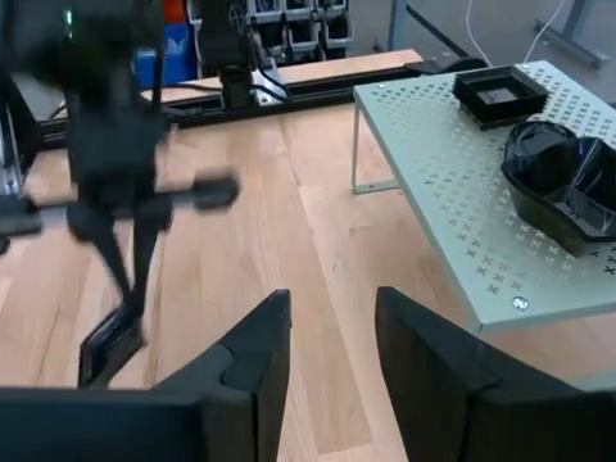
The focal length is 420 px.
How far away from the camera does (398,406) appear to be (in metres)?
0.089

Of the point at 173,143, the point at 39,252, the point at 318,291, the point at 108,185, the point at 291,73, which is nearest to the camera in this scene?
the point at 108,185

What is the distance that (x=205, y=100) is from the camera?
2.401 feet

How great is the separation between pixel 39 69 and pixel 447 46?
2.937 metres

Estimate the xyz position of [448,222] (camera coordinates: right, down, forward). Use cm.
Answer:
(10.5, -0.6, 31.7)

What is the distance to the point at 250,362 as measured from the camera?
2.60 inches

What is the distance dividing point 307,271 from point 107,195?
0.251 m

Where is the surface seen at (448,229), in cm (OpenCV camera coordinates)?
(10.3, -0.1, 31.1)

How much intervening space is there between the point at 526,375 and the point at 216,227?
0.496 m

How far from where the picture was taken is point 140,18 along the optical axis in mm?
302

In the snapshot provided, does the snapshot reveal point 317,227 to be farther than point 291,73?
No

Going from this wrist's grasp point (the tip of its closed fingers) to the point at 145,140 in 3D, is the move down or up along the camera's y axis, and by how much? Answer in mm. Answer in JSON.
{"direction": "up", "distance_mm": 78}

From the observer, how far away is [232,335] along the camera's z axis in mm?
76

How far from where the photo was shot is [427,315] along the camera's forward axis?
89 millimetres

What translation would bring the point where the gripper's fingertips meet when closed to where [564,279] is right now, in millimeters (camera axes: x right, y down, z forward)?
(160, 12, 166)

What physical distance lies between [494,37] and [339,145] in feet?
8.947

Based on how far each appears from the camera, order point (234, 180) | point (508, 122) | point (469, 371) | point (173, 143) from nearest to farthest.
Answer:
point (469, 371)
point (234, 180)
point (508, 122)
point (173, 143)

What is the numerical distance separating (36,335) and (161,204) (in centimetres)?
25.8

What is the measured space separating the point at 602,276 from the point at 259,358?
0.288 meters

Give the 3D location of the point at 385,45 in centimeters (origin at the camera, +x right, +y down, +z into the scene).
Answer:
(50.7, -122.2, 275.4)

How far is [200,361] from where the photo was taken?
0.066 m

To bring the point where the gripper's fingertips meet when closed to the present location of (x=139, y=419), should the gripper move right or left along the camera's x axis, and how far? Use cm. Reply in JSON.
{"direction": "left", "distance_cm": 2.0}

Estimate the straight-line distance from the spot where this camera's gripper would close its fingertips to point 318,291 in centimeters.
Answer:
35.3

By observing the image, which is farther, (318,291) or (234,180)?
(318,291)

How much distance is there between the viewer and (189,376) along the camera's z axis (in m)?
0.061

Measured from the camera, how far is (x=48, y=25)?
233mm

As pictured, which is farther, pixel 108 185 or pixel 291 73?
pixel 291 73
